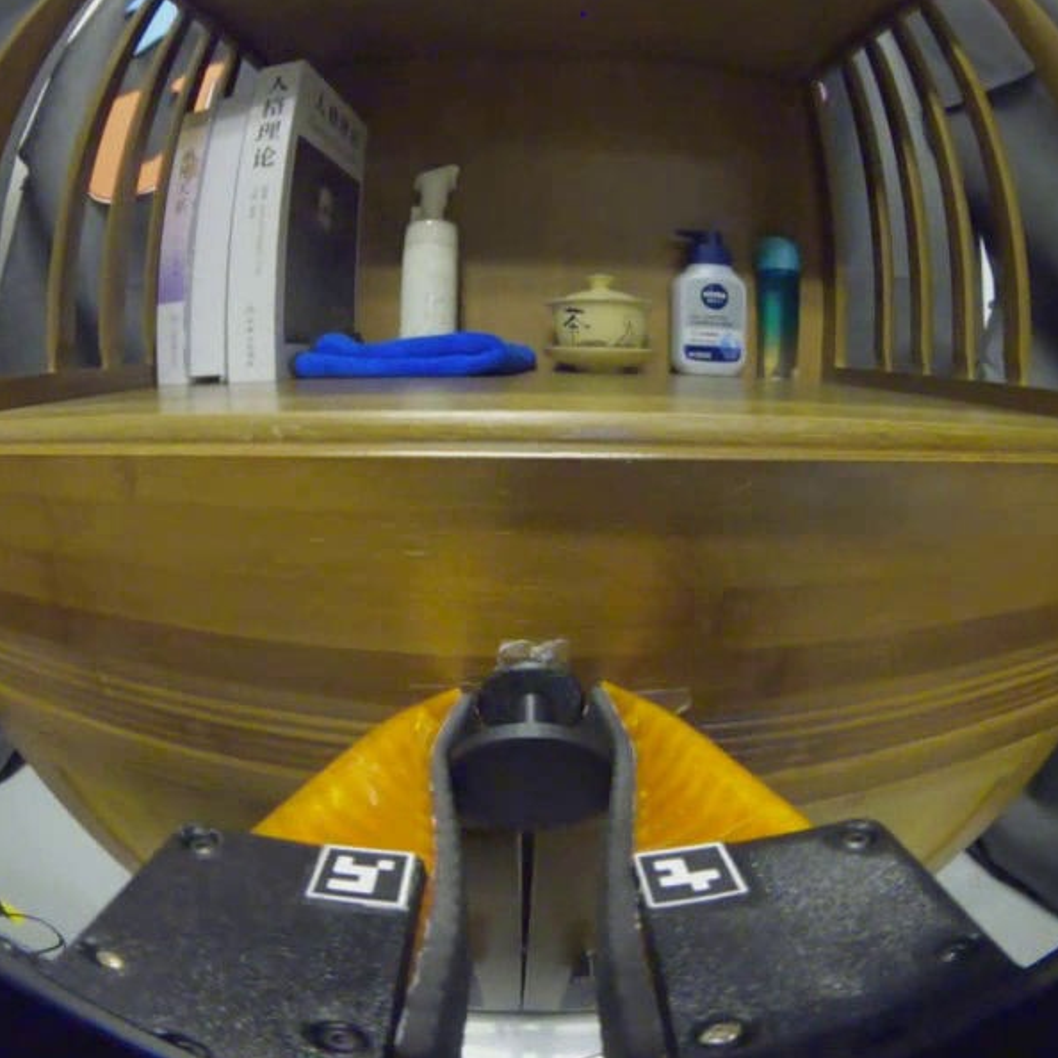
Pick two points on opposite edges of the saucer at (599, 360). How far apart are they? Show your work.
Actual size ≈ 7.0 cm
Opposite edges: (553, 358), (649, 358)
Apparent size = 649 - 553 = 96 px
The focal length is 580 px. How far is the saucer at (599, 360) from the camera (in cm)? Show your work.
Distance = focal length · actual size / apparent size = 580 · 7.0 / 96 = 42.3 cm
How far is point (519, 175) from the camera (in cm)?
44.0
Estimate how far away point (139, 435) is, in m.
0.125
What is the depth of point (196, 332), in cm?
31.4
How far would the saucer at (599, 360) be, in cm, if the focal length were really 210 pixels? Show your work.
Distance = focal length · actual size / apparent size = 210 · 7.0 / 96 = 15.3 cm
